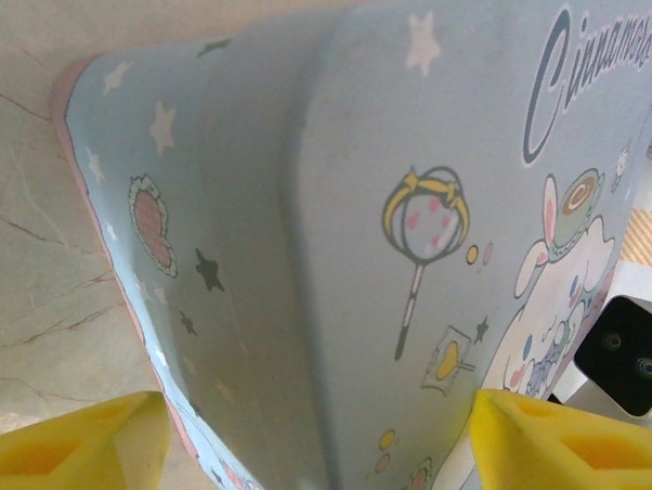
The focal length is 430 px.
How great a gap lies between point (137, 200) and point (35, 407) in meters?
0.06

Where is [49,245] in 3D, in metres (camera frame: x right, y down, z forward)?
(-0.059, 0.000, 0.089)

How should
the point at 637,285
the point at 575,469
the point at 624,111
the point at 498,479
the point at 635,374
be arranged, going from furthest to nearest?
the point at 637,285
the point at 635,374
the point at 624,111
the point at 498,479
the point at 575,469

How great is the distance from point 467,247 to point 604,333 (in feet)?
0.56

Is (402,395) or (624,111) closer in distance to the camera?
(402,395)

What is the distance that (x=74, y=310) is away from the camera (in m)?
0.10

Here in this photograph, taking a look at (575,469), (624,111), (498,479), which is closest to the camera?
(575,469)

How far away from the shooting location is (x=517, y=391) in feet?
0.38

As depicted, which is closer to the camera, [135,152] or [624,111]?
[135,152]

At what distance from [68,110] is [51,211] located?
0.075 ft

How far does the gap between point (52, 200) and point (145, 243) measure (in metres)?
0.03

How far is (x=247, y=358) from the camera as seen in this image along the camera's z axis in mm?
61

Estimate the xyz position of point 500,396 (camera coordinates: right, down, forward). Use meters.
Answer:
(0.034, 0.030, 0.084)

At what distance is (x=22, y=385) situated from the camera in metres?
0.09

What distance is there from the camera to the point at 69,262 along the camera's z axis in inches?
3.66

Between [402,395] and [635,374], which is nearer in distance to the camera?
[402,395]

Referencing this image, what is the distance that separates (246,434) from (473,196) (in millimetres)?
55

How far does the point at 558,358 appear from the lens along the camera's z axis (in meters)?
0.14

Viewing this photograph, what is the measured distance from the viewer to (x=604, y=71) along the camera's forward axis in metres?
0.09

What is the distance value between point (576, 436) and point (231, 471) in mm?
68

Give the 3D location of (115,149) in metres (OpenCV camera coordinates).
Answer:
(-0.034, -0.015, 0.067)

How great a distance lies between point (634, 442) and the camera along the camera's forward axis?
0.223ft

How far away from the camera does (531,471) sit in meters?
0.07
